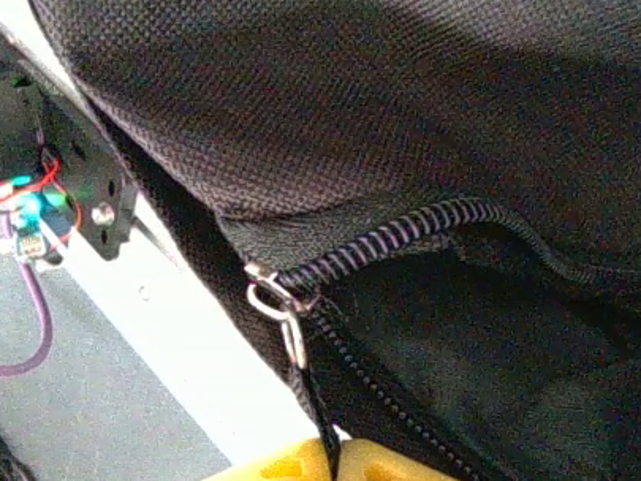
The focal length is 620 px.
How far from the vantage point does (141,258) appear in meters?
0.357

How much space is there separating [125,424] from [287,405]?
18.3 centimetres

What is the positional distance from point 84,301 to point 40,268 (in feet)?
0.202

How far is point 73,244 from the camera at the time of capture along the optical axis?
1.343ft

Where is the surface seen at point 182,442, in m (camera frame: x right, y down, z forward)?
(-0.086, 0.125, 0.385)

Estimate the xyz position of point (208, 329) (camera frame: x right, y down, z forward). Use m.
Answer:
(-0.060, 0.048, 0.332)

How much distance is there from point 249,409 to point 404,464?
0.845 feet

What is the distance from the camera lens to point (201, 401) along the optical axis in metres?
0.356

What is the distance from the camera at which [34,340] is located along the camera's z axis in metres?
0.504

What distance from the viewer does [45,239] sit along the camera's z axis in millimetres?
402

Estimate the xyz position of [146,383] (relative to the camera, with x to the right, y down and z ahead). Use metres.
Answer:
(-0.111, 0.091, 0.395)

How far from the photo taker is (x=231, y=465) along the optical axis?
13.97 inches

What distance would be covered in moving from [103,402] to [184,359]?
0.129 metres

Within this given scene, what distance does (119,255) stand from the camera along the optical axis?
373mm

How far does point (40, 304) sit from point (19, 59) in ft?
0.561

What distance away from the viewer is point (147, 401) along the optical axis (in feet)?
1.315

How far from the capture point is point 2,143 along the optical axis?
0.354 meters
